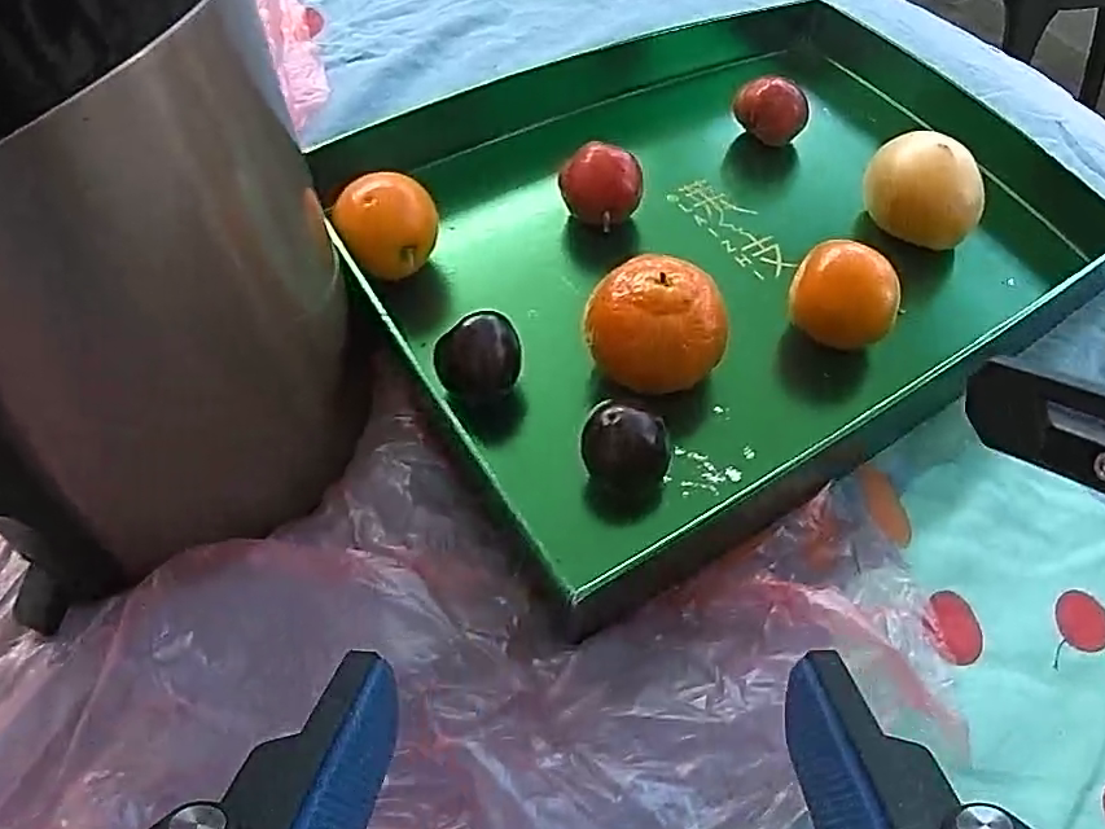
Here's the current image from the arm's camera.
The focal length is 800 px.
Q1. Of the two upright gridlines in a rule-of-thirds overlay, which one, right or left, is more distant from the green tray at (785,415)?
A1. Left.

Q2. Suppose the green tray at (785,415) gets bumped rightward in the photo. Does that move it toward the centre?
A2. No.

